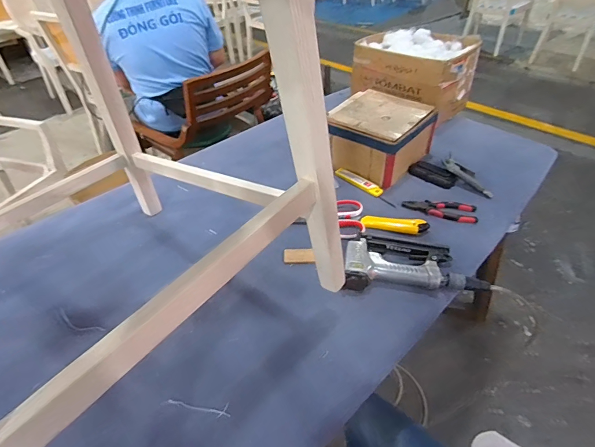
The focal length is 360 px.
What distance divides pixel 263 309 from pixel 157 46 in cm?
135.1

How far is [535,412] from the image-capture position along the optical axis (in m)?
1.19

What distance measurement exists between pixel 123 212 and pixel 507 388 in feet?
4.39

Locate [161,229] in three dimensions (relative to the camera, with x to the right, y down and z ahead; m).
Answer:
(-0.301, 0.013, 0.804)

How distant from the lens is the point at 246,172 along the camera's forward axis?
0.95 m

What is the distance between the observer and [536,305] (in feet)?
4.95

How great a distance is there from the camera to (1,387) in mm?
520

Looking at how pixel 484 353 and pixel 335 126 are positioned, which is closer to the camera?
pixel 335 126

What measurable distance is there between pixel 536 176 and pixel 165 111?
1450 mm

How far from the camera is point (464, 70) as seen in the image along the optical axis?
1.02 m

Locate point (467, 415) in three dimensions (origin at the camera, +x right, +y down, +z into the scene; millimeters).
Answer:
(562, 634, 1198)

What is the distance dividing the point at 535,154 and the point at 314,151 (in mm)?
846

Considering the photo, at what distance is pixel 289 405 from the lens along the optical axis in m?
0.50

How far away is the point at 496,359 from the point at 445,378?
0.22 meters

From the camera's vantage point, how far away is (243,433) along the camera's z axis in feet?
1.61

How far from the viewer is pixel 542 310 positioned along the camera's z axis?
4.881ft

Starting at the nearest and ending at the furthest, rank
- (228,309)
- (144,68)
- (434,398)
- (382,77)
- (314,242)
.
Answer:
(314,242) < (228,309) < (382,77) < (434,398) < (144,68)

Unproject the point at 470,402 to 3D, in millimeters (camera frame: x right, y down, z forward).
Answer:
(581, 602, 1218)

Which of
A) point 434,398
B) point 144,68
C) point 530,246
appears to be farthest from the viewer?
point 530,246

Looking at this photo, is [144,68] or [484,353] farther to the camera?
[144,68]

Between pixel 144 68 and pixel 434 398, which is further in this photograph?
pixel 144 68

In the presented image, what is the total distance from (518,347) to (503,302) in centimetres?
20.1

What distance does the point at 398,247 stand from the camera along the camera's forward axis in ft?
2.33
